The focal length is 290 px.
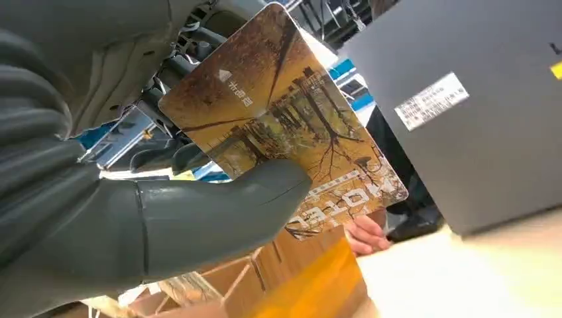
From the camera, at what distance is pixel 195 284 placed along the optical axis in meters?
0.190

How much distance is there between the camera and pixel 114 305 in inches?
8.97

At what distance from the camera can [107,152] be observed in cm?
388.5
